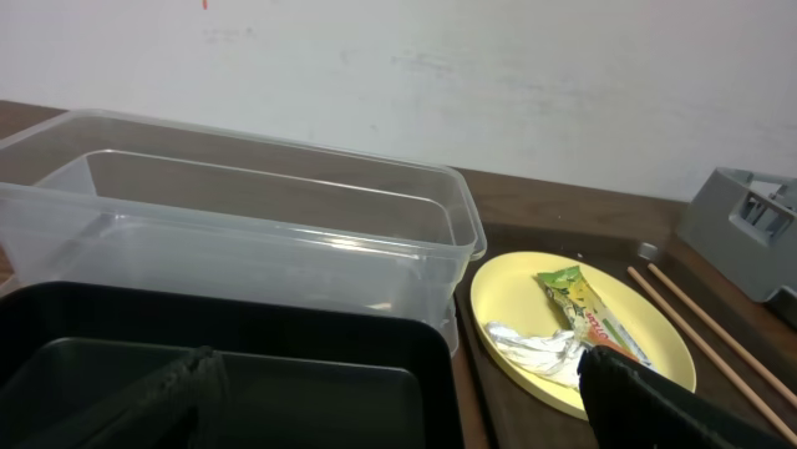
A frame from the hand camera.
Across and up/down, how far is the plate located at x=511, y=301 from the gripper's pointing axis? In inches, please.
right by 4, down by 6
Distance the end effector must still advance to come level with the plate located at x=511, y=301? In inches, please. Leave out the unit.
9
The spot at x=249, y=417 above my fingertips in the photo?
no
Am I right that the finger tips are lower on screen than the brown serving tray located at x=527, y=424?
no
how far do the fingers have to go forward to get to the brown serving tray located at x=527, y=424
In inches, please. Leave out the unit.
4
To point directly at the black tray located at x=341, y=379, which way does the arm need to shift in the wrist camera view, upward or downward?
down
